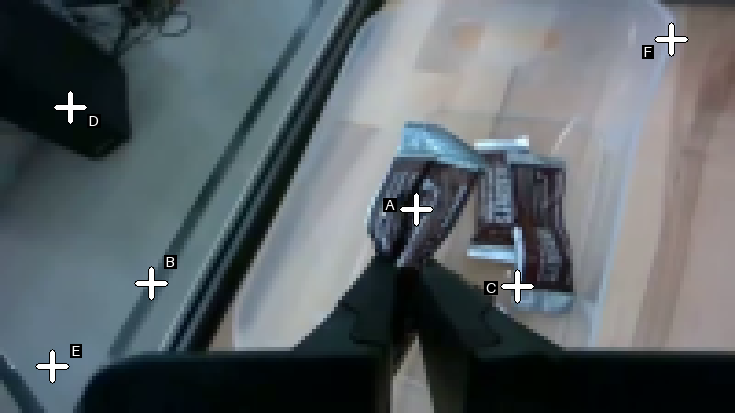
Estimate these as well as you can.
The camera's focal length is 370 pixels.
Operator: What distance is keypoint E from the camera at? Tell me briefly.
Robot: It's 1.50m away.
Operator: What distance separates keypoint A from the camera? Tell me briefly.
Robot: Around 0.10m.
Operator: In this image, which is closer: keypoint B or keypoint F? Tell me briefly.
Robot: Looks like keypoint F.
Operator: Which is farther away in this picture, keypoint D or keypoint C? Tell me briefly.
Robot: Keypoint D, I'd say.
